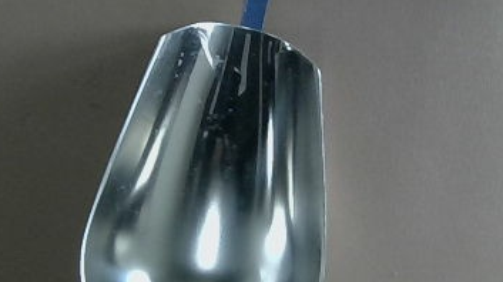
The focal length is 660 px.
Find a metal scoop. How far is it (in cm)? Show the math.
Pixel: (204, 244)
Edges: (94, 206), (322, 268)
Apparent span = √((322 - 94)² + (268 - 206)²) = 236 px
True span ≈ 9.7 cm
Distance from the camera = focal length · true span / apparent span = 660 · 9.7 / 236 = 27.1 cm
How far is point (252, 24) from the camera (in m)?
0.298
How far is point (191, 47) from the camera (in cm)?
28.4
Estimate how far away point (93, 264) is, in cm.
26.2
